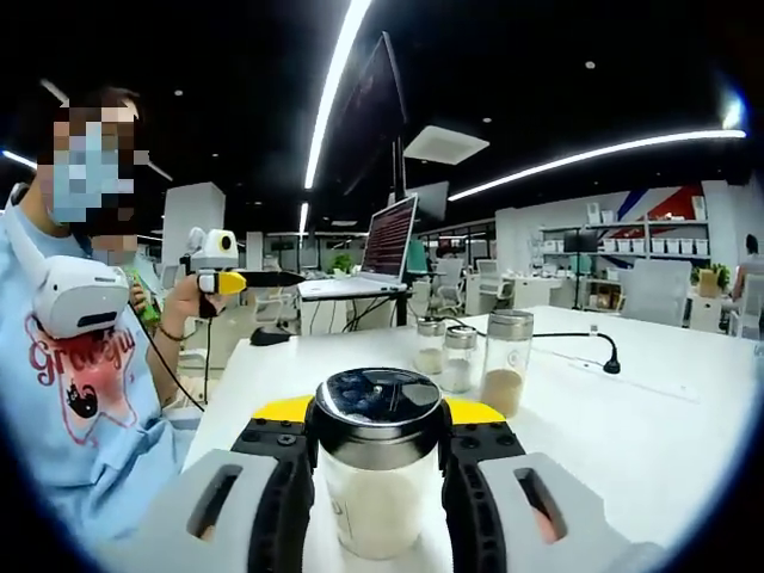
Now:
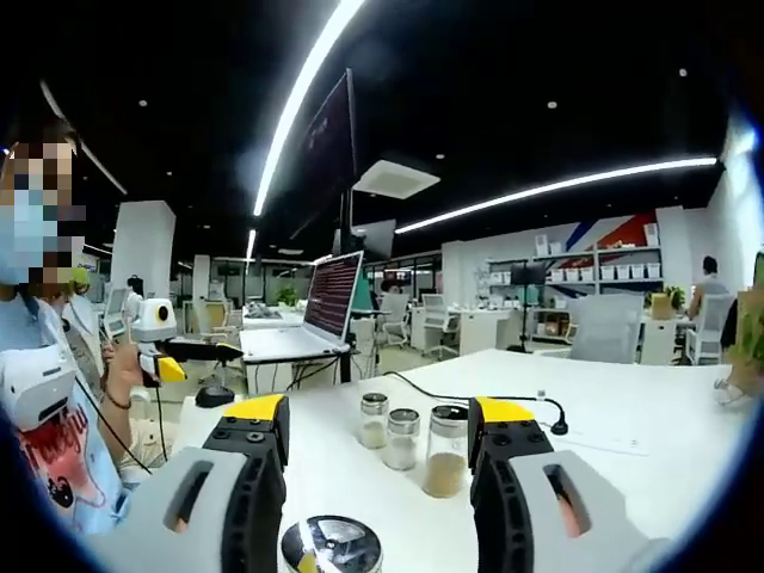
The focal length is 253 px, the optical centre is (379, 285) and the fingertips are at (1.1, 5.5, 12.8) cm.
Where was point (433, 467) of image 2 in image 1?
[489, 386]
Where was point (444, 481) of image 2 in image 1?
[502, 400]
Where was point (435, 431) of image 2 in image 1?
[494, 335]
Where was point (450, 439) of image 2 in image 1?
[510, 345]
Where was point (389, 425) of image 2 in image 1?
[446, 341]
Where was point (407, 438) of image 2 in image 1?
[463, 357]
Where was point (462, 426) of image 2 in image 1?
[523, 323]
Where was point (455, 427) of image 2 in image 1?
[516, 325]
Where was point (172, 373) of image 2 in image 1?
[233, 282]
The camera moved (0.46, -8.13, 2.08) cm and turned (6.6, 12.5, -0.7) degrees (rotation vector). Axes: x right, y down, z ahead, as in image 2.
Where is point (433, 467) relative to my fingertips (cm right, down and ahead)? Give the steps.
Match in image 1: (489, 386)
Lens distortion: too large to triangulate
Estimated depth ≈ 24.4 cm
Right of the camera ≈ 6.6 cm
Down from the camera ≈ 22.2 cm
Offset = (right, down, depth) − fingertips = (6.6, 22.2, 24.4) − (1.1, 5.5, 12.8) = (5.5, 16.7, 11.6) cm
Would the fingertips close on that exact spot? no
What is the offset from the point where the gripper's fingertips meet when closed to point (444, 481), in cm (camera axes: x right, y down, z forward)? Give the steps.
Match in image 1: (502, 400)
Lens distortion: too large to triangulate
Estimated depth ≈ 23.2 cm
Right of the camera ≈ 7.9 cm
Down from the camera ≈ 24.0 cm
Offset = (right, down, depth) − fingertips = (7.9, 24.0, 23.2) − (1.1, 5.5, 12.8) = (6.8, 18.5, 10.4) cm
Would the fingertips close on that exact spot? no
